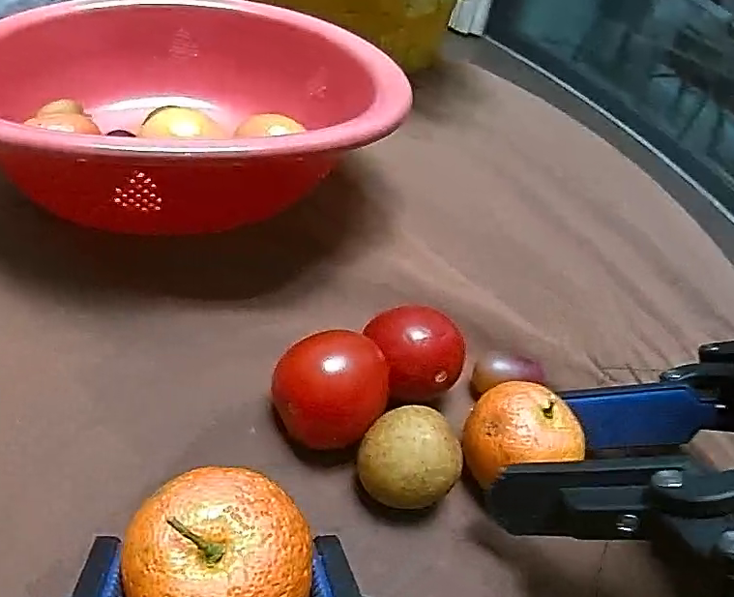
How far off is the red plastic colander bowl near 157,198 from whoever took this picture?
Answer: 18.4 cm
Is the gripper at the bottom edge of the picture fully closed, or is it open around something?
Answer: Open around an orange fruit
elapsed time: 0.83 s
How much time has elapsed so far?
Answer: 0.83 s
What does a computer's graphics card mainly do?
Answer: It processes and renders the images that are shown on the screen.
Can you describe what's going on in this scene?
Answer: Two robotic grippers are at work over a table covered with a brown cloth, each with an orange citrus fruit at its jaws. Two red tomatoes, a round tan fruit and a small purplish fruit lie nearby. A pinkish-red plastic basin with holes in its side sits further back with more fruit inside.
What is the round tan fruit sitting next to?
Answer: It is next to the red tomatoes and an orange citrus fruit.
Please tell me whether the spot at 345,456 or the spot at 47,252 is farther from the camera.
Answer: the spot at 47,252
